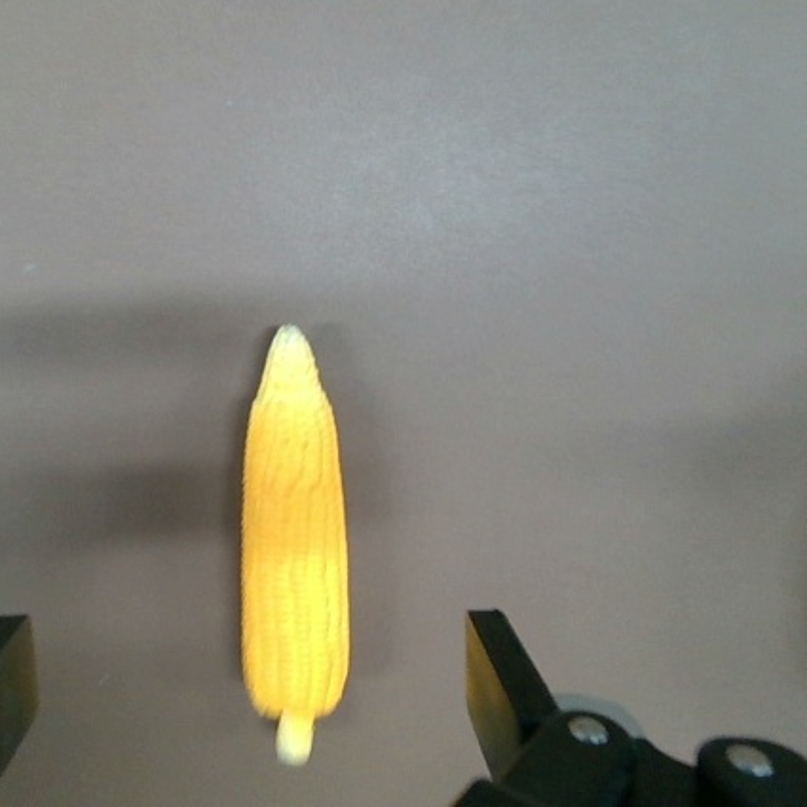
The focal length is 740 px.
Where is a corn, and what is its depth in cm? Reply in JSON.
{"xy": [297, 542], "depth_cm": 31.3}
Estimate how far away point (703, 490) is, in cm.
36.0
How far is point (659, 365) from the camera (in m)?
0.35
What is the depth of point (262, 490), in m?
0.32
